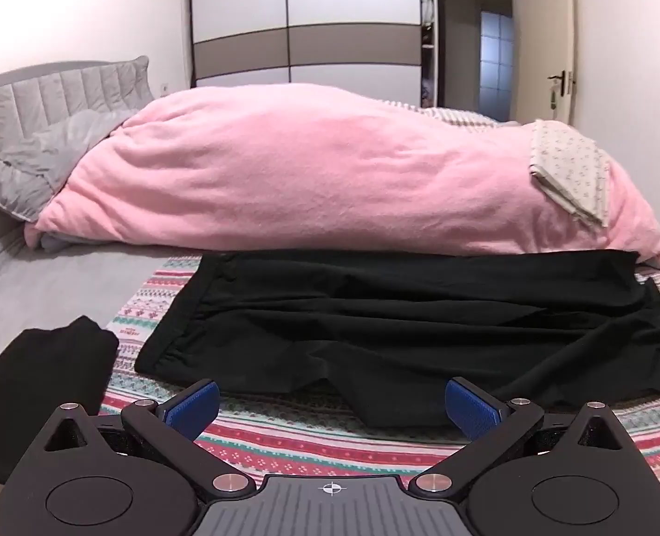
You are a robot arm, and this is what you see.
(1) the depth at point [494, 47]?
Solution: 9.2 ft
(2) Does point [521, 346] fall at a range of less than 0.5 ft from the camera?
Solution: no
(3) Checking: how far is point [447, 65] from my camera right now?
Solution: 9.6 ft
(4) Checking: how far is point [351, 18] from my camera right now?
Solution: 5.7 ft
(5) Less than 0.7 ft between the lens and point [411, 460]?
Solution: no
